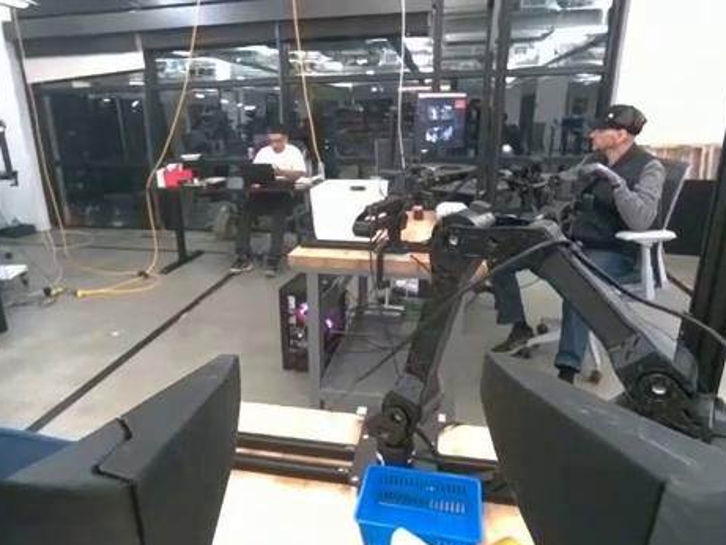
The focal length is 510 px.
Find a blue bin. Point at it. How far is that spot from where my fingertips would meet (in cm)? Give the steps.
Where the fingertips would meet: at (368, 378), depth ≈ 11.0 cm
Blue bin: at (429, 503), depth ≈ 70.4 cm
Forward = object depth − fingertip depth = 70.4 − 11.0 = 59.4 cm
Right of the fingertips ≈ 13.9 cm
Down from the fingertips ≈ 27.8 cm
Straight-line distance = √(forward² + right² + down²) = √(59.4² + 13.9² + 27.8²) = 67.0 cm
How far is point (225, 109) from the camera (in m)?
4.734
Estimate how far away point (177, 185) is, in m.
4.334
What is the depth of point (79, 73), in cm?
494.2
